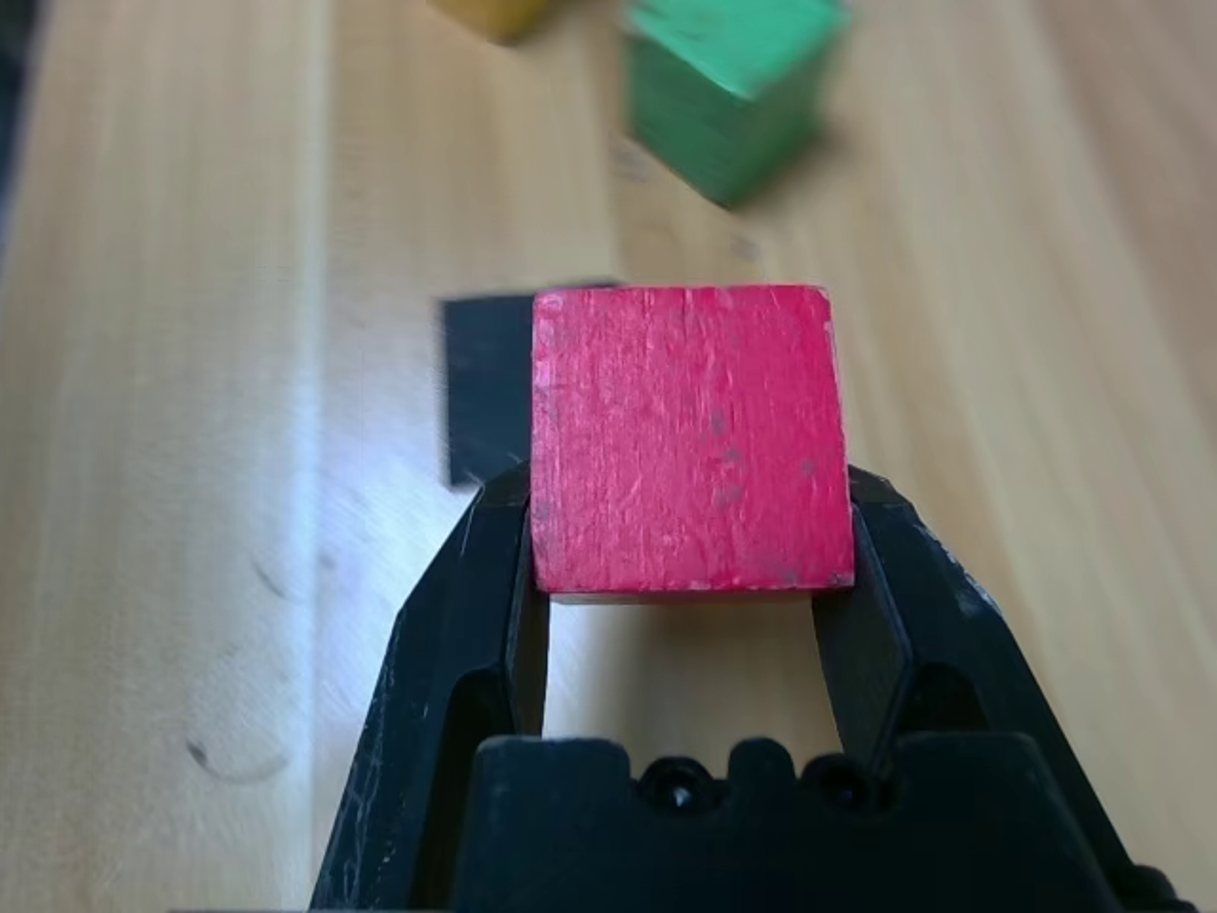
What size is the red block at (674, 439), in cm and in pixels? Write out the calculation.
Physical size ≈ 4.1 cm
Endpoints: (531, 443), (845, 436)
Size in pixels = √((845 - 531)² + (443 - 436)²) = 314 px
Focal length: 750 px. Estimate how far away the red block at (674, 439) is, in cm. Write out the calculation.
Depth = focal length × physical size / size in pixels = 750 × 4.1 / 314 = 9.8 cm
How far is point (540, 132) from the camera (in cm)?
21.3
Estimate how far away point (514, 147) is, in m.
0.211
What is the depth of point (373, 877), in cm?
6.2
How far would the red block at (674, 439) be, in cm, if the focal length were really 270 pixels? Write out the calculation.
Depth = focal length × physical size / size in pixels = 270 × 4.1 / 314 = 3.5 cm
